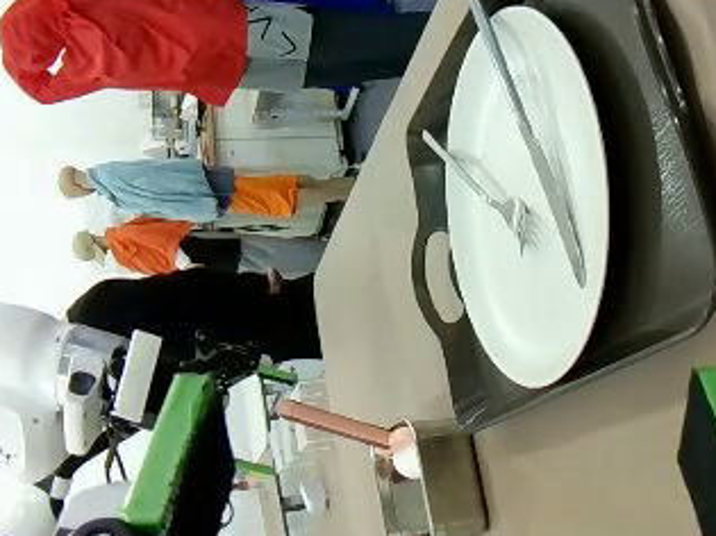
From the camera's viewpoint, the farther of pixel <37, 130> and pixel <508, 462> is pixel <37, 130>.
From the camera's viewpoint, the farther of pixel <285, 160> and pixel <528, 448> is pixel <285, 160>.
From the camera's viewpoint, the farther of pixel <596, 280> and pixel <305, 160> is pixel <305, 160>.
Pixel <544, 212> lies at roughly 53.4 centimeters from the camera.
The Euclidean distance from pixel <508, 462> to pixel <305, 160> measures 434.2 centimeters.
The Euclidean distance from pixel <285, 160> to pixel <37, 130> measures 150.8 centimeters.
